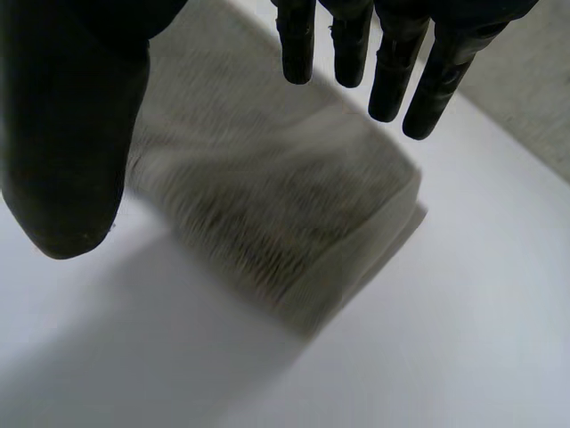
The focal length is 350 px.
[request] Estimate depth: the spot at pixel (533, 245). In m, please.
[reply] 0.413 m, roughly.
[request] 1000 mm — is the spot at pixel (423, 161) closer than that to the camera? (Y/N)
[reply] Y
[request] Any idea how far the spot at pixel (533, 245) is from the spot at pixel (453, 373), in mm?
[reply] Approximately 223 mm.
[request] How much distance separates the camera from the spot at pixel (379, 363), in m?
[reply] Roughly 0.264 m.
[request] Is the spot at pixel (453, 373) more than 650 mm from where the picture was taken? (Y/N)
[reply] N
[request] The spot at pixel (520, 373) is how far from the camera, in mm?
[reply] Maybe 312 mm.
